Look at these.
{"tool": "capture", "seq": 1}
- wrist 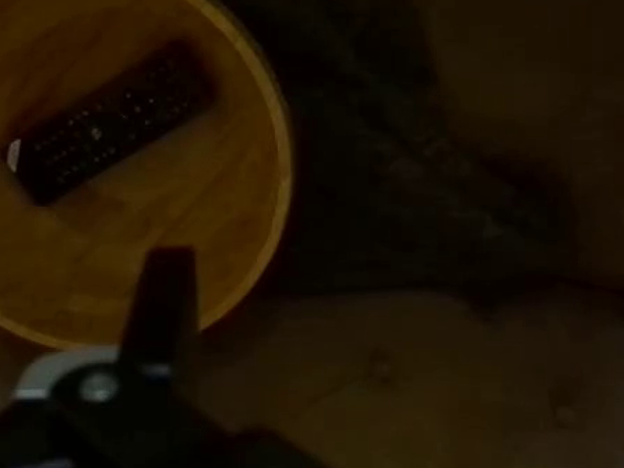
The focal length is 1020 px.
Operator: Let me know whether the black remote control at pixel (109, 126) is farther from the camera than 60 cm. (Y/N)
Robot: Y.
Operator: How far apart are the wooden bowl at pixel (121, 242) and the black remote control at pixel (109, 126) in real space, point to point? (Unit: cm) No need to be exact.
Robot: 9
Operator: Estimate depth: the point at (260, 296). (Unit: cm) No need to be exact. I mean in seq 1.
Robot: 86
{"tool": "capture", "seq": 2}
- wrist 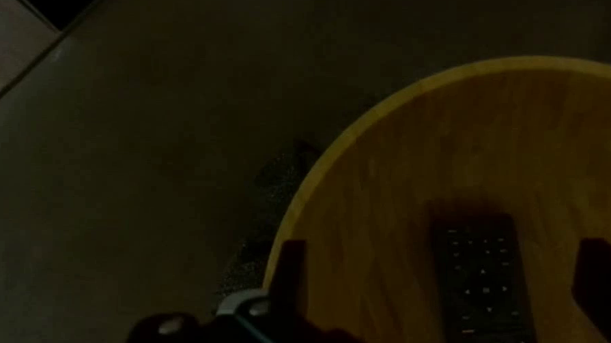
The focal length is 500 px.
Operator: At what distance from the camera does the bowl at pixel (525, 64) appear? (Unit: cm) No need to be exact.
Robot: 24
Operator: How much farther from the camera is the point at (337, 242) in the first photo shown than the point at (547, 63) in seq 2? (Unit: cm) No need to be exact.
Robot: 58
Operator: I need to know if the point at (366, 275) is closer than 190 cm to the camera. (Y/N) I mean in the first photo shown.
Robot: Y.
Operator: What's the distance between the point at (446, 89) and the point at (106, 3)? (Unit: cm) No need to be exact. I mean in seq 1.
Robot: 28
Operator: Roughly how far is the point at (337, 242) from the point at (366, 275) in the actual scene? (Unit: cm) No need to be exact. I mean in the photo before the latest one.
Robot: 5
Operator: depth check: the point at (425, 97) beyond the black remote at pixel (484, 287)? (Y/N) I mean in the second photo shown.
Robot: N.
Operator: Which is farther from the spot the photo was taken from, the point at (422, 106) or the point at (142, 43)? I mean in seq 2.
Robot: point at (142, 43)
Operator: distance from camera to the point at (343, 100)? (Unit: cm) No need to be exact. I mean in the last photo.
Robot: 46
